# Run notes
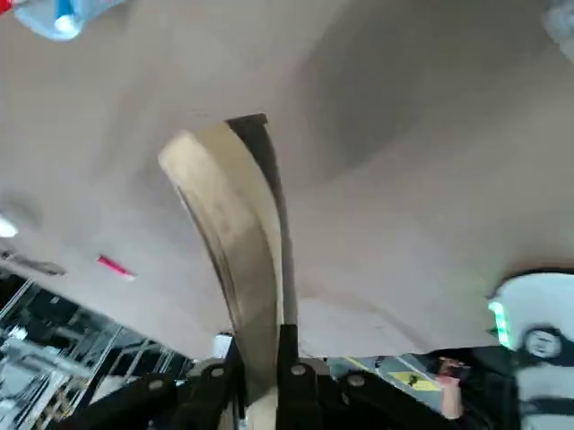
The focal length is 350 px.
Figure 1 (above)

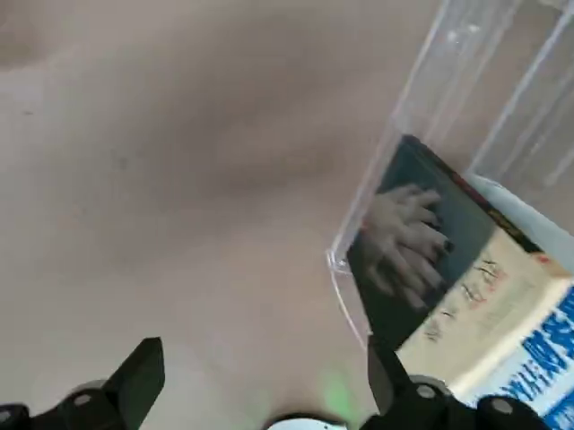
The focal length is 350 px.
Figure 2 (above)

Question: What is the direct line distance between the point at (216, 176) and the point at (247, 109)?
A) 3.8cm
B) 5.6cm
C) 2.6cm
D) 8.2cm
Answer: D

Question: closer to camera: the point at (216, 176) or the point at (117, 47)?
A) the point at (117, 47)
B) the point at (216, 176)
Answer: A

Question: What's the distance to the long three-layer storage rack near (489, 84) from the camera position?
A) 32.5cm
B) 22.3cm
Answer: A

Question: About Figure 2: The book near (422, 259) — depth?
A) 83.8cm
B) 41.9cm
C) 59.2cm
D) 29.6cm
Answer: D

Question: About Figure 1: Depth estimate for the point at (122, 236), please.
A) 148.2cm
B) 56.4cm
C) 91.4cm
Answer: C

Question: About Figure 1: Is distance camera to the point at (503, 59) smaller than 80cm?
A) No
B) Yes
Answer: B

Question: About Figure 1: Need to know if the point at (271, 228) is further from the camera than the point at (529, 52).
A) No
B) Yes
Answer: A

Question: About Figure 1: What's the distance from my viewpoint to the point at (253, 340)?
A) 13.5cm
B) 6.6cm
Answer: A

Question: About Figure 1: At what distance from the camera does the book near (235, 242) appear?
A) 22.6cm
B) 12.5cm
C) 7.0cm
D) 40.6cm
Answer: B

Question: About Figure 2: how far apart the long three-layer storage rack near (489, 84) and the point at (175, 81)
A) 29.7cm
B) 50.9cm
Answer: A

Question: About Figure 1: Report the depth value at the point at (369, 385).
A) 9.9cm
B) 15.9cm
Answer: A

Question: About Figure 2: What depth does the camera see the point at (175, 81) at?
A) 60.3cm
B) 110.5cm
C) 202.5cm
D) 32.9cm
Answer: D

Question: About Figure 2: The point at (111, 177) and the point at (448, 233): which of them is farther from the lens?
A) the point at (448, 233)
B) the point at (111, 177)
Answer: B

